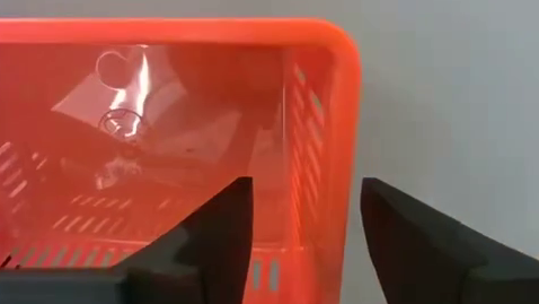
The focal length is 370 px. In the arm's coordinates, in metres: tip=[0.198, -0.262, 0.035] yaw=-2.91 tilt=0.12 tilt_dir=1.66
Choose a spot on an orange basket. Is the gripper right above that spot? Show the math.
Orange basket: at (93, 120)
Going straight down, the gripper lands at: (308, 192)
Offset right in the image ≈ -0.091 m
Offset up in the image ≈ -0.001 m
Image right, in the arm's axes = (cos(yaw), sin(yaw)) = (cos(-2.91), sin(-2.91)) = (-0.973, -0.230)
Image up, in the arm's axes = (-sin(yaw), cos(yaw)) = (0.230, -0.973)
Move = offset right × image right + offset up × image up = -0.091 × (-0.973, -0.230) + (-0.001) × (0.230, -0.973) = (0.088, 0.022) m
New position = tip + move = (0.198, -0.262) + (0.088, 0.022) = (0.286, -0.240) m
Distance to move = √(0.088² + 0.022²) = 0.091 m
Lined up (within 0.02 m)? 0.091 ≥ 0.02, so no
